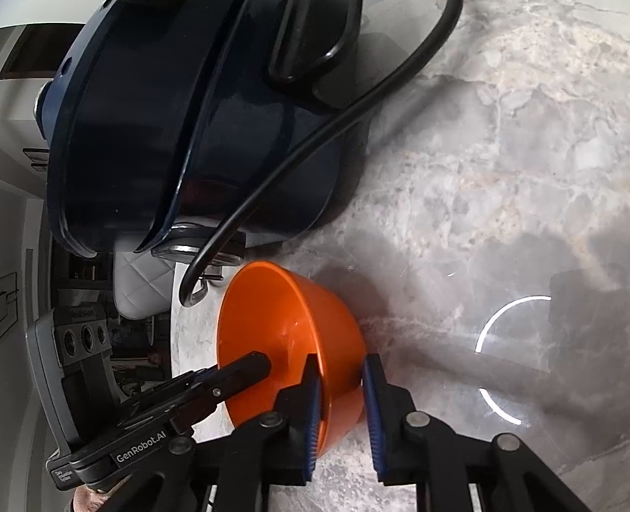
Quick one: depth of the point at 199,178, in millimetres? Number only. 124
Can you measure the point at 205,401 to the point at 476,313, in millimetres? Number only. 149
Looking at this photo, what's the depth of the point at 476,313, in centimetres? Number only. 11.1
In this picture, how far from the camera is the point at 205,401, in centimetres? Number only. 14.8
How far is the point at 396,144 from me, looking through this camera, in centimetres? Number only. 15.4
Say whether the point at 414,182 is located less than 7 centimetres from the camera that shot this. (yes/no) no
